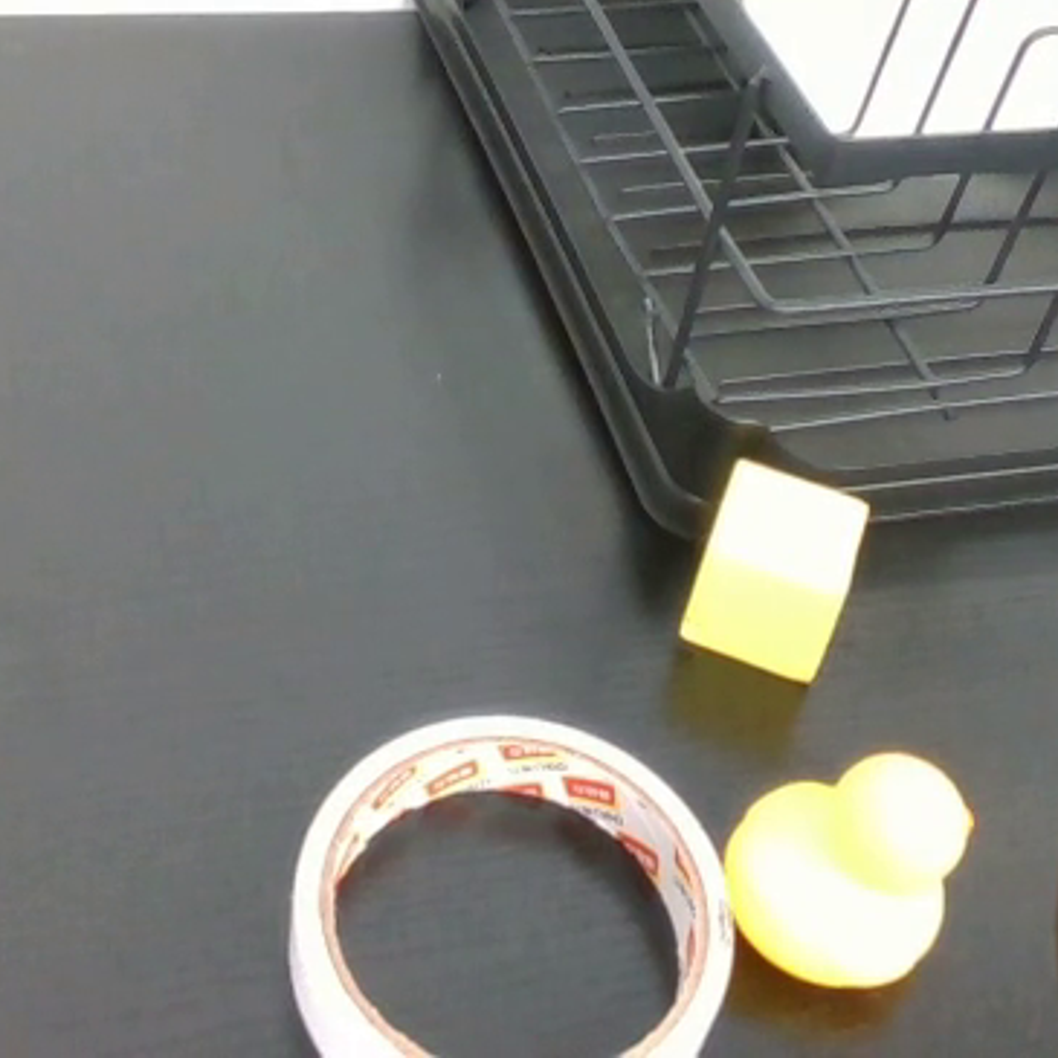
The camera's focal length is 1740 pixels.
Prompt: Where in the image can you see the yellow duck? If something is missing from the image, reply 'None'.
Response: (844,871)

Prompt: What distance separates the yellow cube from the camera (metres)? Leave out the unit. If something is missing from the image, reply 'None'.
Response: 0.440

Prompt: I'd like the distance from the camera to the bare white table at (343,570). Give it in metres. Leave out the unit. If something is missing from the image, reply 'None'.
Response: None

